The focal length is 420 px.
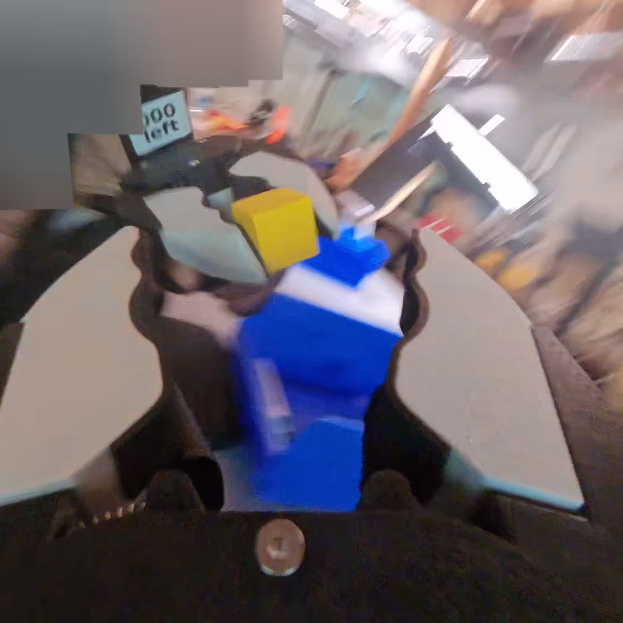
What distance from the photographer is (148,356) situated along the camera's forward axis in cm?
7.9

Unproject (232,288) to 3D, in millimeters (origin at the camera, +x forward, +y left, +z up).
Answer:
(261, 51, 17)

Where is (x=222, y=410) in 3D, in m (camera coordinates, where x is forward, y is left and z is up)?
(0.415, 0.089, -0.089)

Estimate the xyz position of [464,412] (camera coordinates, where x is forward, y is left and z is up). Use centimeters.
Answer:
(7.6, -2.5, -1.6)

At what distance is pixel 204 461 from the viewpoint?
0.35 meters

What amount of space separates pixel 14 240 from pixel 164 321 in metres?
0.73

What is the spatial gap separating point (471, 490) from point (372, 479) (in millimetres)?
15

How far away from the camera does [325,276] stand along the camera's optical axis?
1.08 m

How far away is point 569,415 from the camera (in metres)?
0.08

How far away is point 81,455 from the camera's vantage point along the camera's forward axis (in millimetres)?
64

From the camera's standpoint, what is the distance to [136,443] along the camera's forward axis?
0.224 feet

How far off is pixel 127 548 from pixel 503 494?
0.05 metres

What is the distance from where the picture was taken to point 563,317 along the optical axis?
170.1cm

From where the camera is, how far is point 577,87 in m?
4.63

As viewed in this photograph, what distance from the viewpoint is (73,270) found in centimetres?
9.8
